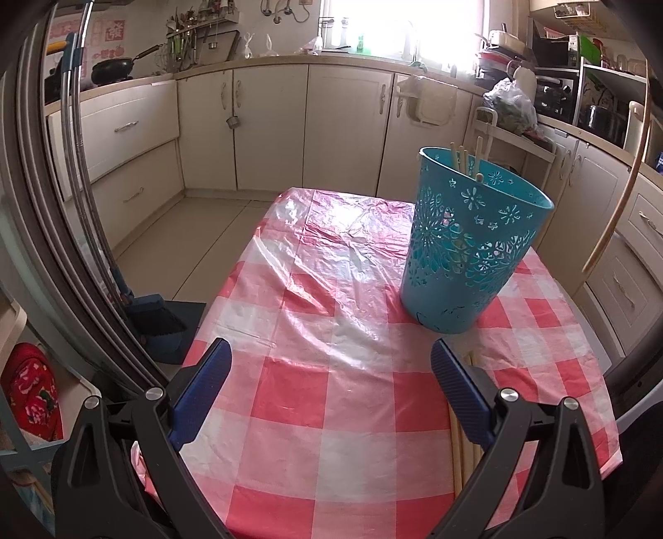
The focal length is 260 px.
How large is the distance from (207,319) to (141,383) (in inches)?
13.10

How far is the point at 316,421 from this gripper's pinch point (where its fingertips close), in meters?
0.086

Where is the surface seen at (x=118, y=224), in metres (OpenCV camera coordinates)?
(-0.946, -0.200, 0.841)

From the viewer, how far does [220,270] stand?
35.92 inches

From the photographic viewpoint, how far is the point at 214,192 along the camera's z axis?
4.292ft

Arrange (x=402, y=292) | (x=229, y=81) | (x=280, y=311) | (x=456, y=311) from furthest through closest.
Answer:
(x=229, y=81), (x=402, y=292), (x=280, y=311), (x=456, y=311)

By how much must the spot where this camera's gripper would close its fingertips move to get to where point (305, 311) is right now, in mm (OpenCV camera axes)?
(-24, 6, 120)

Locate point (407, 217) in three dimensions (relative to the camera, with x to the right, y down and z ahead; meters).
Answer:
(0.135, -0.089, 0.421)

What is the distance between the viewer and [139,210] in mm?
973

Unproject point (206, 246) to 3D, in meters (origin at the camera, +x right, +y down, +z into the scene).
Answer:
(-0.536, -0.102, 1.014)

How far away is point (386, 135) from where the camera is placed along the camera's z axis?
101.0 cm

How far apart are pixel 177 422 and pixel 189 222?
4.311ft

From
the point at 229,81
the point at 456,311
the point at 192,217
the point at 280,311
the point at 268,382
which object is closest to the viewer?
the point at 268,382

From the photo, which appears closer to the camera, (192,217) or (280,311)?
(280,311)

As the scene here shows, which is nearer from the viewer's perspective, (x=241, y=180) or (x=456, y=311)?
(x=456, y=311)

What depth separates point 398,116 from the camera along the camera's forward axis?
942mm

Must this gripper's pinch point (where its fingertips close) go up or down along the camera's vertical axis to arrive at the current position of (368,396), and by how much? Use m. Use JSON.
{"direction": "down", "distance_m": 0.067}

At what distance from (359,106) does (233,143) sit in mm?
640

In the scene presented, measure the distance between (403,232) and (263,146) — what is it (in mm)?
1011

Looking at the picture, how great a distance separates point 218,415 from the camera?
15.7 cm

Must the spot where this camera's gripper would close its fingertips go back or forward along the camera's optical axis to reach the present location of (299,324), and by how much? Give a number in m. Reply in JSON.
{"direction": "forward", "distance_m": 0.106}

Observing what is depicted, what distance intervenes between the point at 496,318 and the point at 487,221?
0.168 m

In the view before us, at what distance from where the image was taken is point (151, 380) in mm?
390

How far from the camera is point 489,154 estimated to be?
0.915 meters

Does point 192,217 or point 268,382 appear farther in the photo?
point 192,217

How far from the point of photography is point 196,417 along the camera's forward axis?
0.230ft

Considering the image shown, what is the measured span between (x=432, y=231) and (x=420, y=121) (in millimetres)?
969
